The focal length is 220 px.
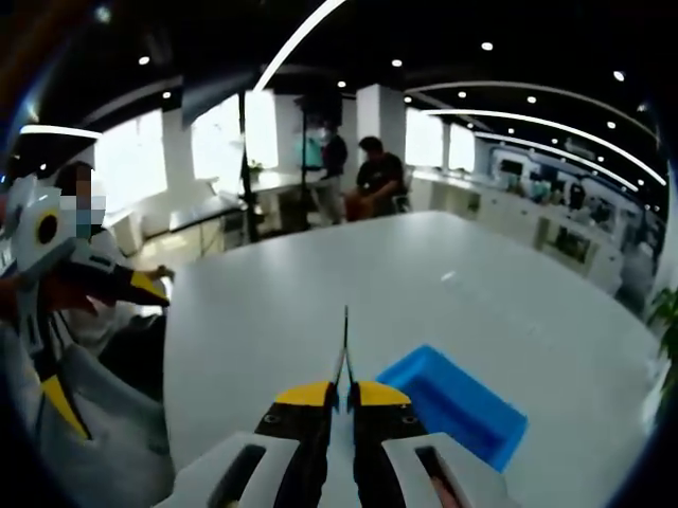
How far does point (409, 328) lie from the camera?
0.349 meters

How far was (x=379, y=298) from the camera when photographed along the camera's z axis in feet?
1.382

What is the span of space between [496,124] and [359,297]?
591.6 centimetres

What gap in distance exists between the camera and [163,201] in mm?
2930

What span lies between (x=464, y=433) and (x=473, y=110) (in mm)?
5099

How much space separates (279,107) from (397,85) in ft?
6.971

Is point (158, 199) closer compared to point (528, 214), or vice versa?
point (528, 214)

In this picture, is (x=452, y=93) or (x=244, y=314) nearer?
(x=244, y=314)

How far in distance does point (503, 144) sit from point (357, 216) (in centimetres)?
540.0

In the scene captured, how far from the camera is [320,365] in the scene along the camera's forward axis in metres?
0.286

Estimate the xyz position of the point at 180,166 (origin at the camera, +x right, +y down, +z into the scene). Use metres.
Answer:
(-2.793, -1.807, 2.839)

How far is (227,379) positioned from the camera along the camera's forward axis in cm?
25.3

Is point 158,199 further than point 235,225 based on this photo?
Yes

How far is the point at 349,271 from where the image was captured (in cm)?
51.2

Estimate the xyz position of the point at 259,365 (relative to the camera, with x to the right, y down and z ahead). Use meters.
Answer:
(-0.116, 0.133, 0.281)

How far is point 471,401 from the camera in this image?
7.60 inches

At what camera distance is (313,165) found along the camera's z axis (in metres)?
1.723
